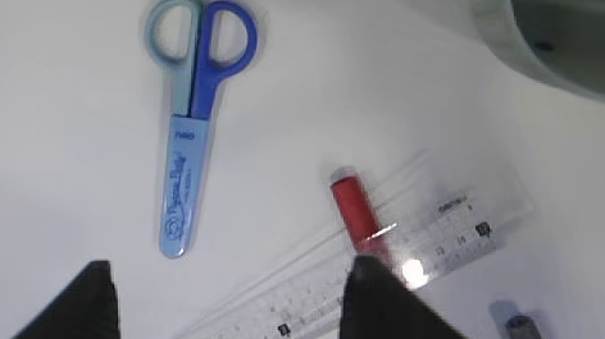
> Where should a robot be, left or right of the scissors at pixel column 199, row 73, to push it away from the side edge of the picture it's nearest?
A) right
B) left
B) left
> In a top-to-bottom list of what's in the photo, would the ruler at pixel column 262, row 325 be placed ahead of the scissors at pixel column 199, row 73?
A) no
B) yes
A) no
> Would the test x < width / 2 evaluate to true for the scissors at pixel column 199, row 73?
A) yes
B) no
A) yes
